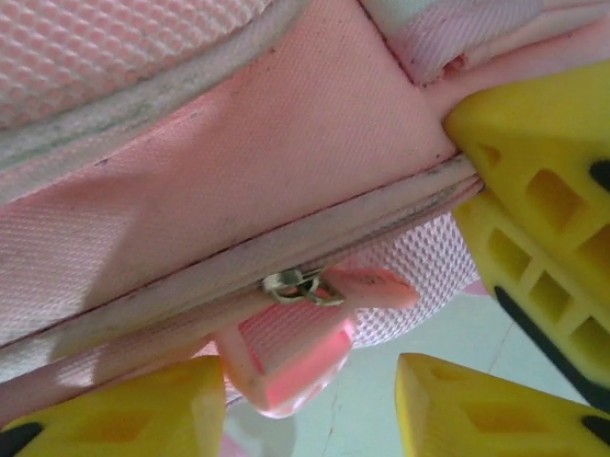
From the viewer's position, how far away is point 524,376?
1.064 feet

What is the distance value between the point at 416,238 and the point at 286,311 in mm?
37

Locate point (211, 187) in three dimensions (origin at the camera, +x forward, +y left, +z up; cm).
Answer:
(8.1, 1.8, 0.8)

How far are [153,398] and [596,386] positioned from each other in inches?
3.29

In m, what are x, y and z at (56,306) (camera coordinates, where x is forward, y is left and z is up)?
(0.072, 0.042, -0.013)

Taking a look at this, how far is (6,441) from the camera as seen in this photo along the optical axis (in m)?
0.06

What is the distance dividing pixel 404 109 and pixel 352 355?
0.17m

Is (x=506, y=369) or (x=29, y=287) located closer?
(x=29, y=287)

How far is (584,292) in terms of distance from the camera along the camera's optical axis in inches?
3.08

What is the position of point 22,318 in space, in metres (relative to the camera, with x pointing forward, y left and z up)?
(0.070, 0.046, -0.015)

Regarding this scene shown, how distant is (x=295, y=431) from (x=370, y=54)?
0.600 ft

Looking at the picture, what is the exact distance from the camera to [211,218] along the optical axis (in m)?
0.08

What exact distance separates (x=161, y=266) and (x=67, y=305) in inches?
0.65

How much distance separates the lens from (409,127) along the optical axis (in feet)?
0.30

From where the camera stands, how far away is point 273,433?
205 mm

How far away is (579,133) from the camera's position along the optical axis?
0.07 m

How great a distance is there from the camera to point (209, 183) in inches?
3.19

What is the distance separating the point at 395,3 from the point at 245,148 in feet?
0.15

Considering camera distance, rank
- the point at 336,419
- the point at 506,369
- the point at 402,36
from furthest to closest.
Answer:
the point at 506,369 > the point at 336,419 > the point at 402,36

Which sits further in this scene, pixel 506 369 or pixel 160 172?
pixel 506 369

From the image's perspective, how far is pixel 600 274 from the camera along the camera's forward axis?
73 mm

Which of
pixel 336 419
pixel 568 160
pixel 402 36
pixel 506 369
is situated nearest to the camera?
pixel 568 160

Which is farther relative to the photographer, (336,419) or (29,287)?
(336,419)
